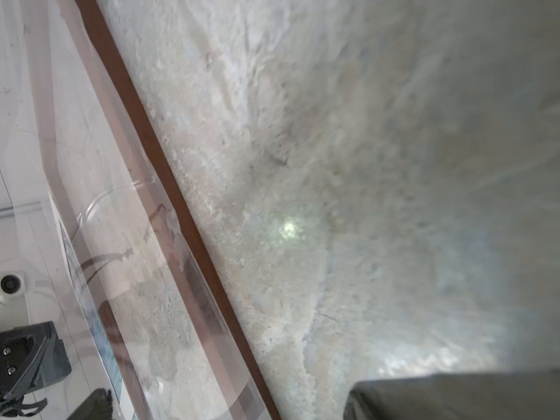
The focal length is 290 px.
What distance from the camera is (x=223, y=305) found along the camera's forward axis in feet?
0.438

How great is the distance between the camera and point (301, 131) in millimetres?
86

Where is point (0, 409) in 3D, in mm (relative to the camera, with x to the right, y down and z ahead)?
(-324, 216, 264)

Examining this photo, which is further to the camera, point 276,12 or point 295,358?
point 295,358

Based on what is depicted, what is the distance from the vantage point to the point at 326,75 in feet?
0.256

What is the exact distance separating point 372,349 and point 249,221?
57mm

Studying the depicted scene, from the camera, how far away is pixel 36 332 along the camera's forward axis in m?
0.287

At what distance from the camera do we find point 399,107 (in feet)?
0.225

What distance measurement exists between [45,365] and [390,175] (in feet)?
1.294

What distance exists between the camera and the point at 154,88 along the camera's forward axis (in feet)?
0.453

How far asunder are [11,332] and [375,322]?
0.396m

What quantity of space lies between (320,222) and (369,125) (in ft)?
0.091

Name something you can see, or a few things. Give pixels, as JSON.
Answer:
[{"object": "clear sheet", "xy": [100, 232]}]

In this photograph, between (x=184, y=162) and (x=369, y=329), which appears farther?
(x=184, y=162)

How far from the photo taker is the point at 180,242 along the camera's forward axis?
13.9cm

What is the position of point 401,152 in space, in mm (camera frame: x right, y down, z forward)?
(25, -11, 70)

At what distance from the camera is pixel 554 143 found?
55mm

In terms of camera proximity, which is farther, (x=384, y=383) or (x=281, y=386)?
(x=281, y=386)
